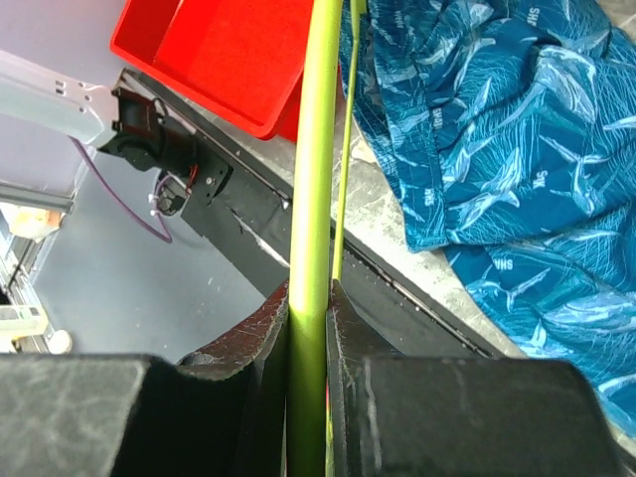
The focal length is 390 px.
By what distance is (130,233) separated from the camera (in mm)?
683

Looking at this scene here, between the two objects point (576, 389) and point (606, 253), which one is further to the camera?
point (606, 253)

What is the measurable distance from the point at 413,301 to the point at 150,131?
1.322ft

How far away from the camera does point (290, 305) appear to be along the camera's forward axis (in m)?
0.111

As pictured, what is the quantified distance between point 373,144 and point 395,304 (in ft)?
0.560

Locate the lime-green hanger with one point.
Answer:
(313, 149)

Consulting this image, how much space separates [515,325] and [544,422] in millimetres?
364

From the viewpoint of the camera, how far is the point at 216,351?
0.077 m

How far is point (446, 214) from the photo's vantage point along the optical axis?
35.6cm

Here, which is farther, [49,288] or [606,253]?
[49,288]

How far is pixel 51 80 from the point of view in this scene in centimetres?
42.5

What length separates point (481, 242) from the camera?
13.41 inches

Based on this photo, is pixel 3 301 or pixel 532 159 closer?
pixel 532 159

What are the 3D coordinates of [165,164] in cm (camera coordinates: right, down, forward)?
(-23.8, -10.7, 57.4)

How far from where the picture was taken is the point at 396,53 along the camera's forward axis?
0.384 m

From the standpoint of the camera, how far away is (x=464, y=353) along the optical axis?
0.380 m

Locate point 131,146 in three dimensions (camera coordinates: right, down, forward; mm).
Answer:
(-254, -118, 506)

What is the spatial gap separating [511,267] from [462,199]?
0.242 feet
